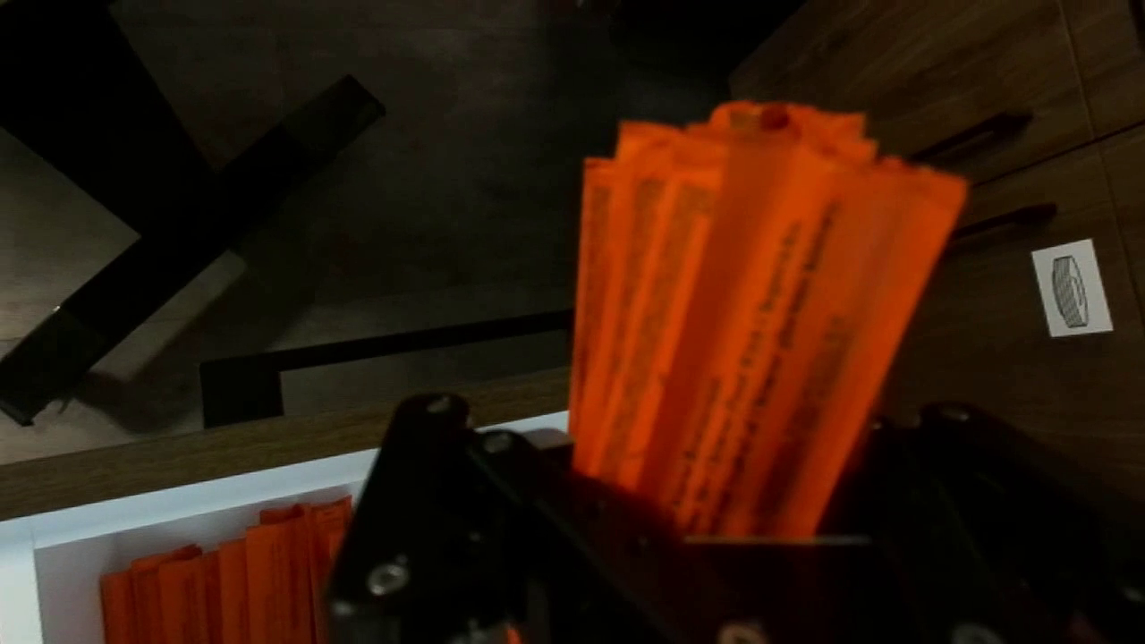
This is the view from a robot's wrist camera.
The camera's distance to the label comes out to 70.6 cm.
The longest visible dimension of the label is 9.8 cm.
